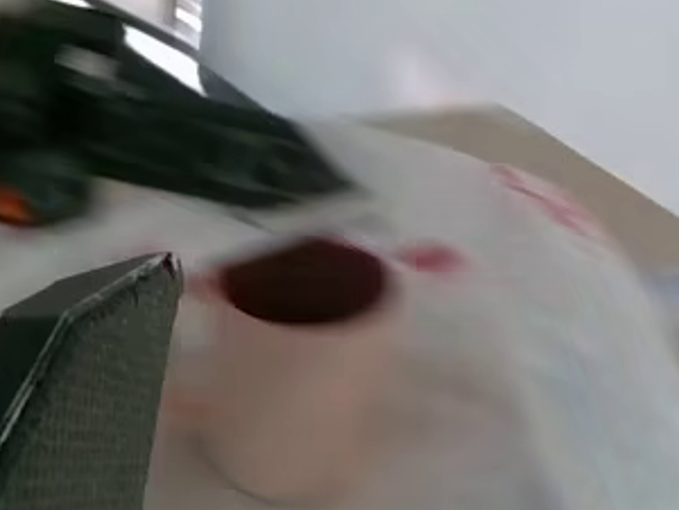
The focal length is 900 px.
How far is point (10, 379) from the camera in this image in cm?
7.2

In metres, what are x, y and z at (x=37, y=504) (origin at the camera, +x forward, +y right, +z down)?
(0.070, -0.022, 0.019)

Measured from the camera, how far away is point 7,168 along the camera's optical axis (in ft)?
0.79

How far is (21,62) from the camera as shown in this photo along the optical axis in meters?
0.23

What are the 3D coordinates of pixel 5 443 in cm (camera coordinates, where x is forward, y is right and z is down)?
(6.7, -2.4, 1.3)

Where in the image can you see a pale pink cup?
(286, 361)

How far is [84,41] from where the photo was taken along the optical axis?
234 millimetres

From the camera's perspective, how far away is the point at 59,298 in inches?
3.37

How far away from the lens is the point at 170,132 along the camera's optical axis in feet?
0.77

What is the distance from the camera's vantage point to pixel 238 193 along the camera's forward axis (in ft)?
0.80

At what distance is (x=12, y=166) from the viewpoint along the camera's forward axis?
239 mm
